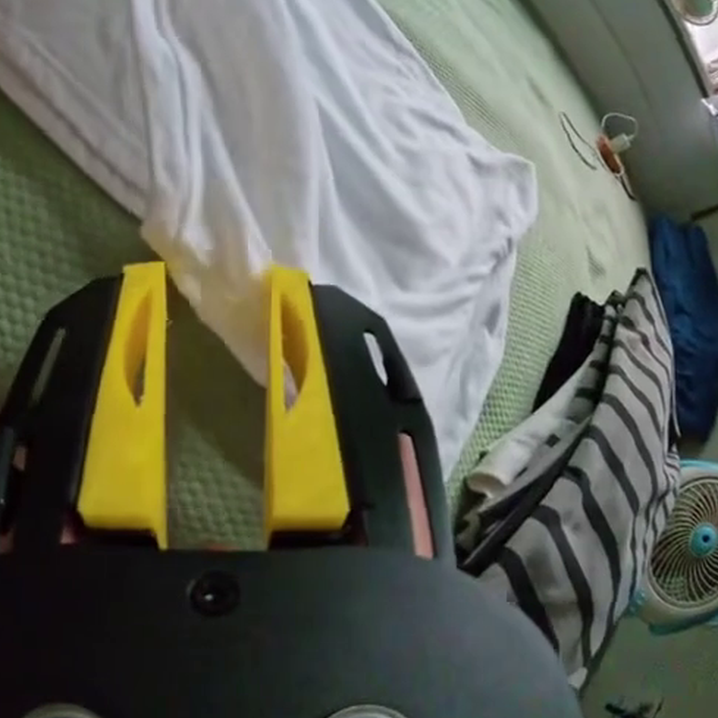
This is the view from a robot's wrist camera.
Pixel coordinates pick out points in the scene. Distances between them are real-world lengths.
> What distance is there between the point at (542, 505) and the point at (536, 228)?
288 mm.
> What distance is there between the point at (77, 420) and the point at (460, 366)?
243 mm.
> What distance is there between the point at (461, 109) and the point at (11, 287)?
393 mm.
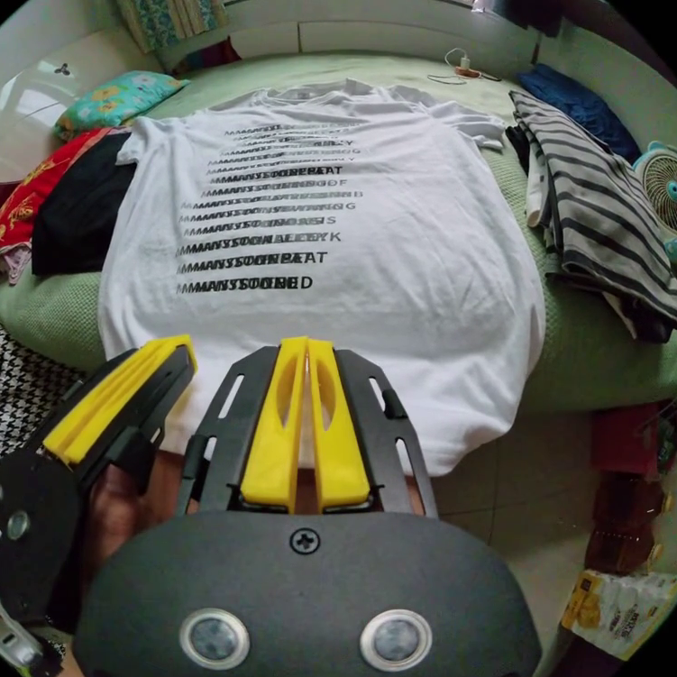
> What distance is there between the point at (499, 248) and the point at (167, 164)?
485 mm.
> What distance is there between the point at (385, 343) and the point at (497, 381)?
106 mm.
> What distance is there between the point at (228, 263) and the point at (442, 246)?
213 mm.
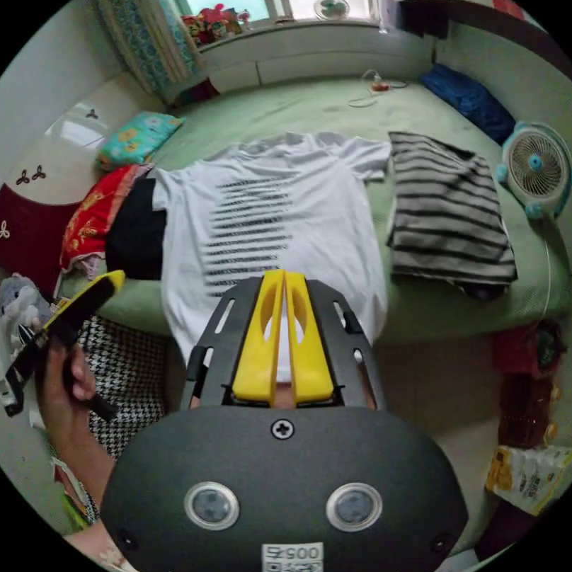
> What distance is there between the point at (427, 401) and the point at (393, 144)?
886 mm.
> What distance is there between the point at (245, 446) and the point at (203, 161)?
773 mm.
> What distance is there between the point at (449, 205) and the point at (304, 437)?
392 mm.
